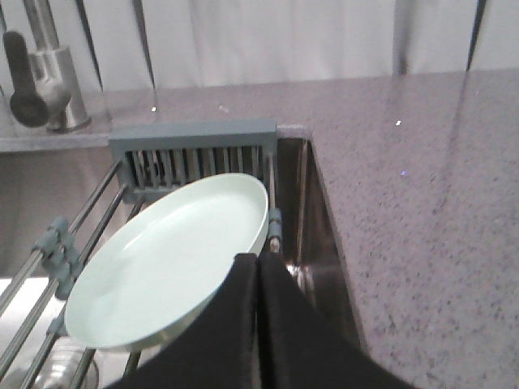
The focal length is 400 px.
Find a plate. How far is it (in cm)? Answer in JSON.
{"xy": [147, 284], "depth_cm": 33.5}
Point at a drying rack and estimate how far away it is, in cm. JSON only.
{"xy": [148, 174], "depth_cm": 48.1}
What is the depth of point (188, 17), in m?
0.562
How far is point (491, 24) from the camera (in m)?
0.556
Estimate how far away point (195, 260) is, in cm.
33.4
